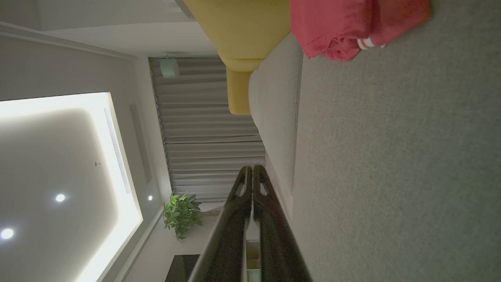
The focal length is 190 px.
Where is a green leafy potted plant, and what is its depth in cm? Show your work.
Pixel: (181, 210)
Edge pixels: (163, 218), (197, 215)
Size in the image = sqrt((197 - 163)^2 + (218 - 215)^2) = 34 px
Actual size ≈ 59.6 cm
Depth = focal length * actual size / size in the image = 190 * 59.6 / 34 = 333.1 cm
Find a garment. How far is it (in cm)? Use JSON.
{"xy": [331, 22], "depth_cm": 15.9}
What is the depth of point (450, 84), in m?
0.102
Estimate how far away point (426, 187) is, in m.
0.118
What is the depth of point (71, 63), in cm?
209.6
